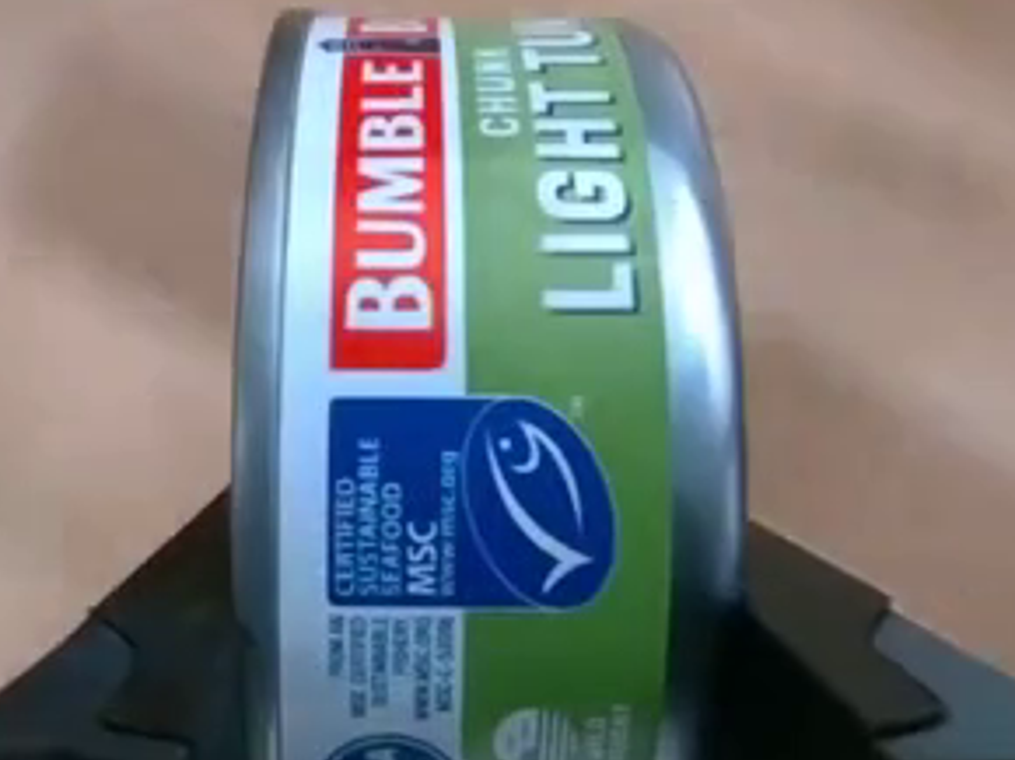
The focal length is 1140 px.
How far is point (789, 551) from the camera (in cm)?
8.6
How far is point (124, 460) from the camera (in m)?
0.210
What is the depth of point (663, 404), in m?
0.075
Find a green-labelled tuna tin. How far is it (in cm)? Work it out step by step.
Pixel: (488, 341)
Opposite edges: (236, 459), (740, 466)
Apparent size = sqrt((740 - 236)^2 + (466 - 459)^2) = 504 px
Physical size ≈ 3.4 cm
Distance = focal length * physical size / apparent size = 1140 * 3.4 / 504 = 7.7 cm
